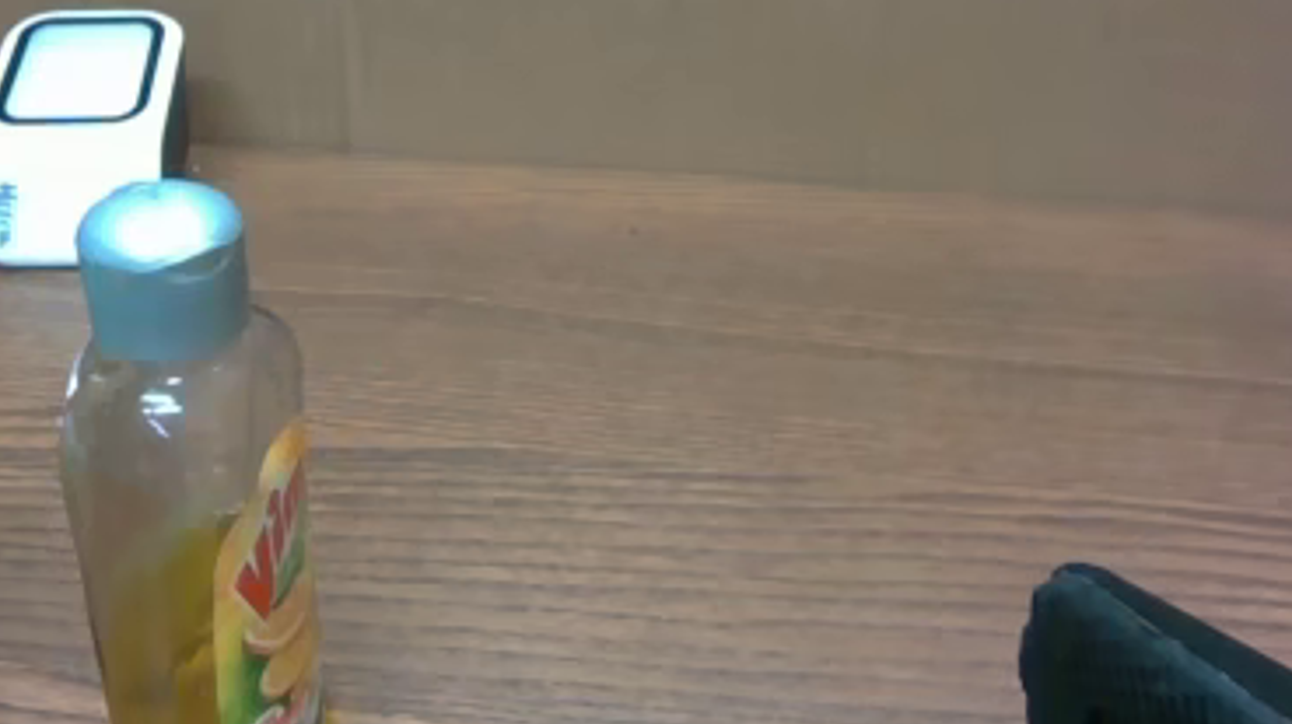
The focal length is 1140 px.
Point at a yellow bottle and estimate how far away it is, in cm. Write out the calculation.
Pixel: (187, 431)
Endpoints: (72, 523), (306, 501)
Size in the image = sqrt((306 - 72)**2 + (523 - 501)**2) = 235 px
Real size ~ 4.6 cm
Distance = focal length * real size / size in the image = 1140 * 4.6 / 235 = 22.3 cm
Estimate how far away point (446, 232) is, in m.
0.563
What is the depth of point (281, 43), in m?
0.635
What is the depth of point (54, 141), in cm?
50.7
